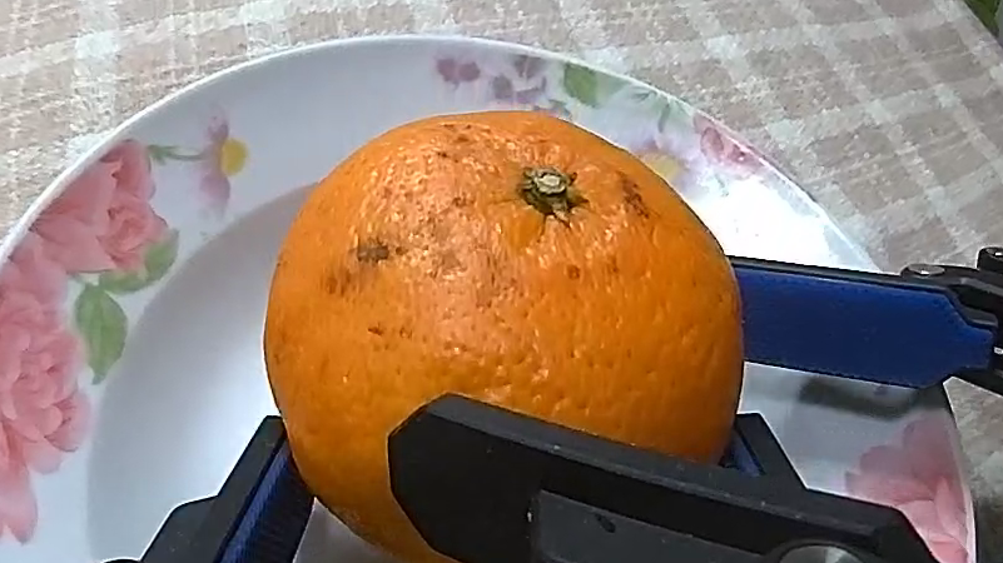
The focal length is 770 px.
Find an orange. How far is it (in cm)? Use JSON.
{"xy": [497, 258], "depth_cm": 8.9}
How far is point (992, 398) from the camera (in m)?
0.176
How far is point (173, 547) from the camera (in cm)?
7.8
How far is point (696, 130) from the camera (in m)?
0.161
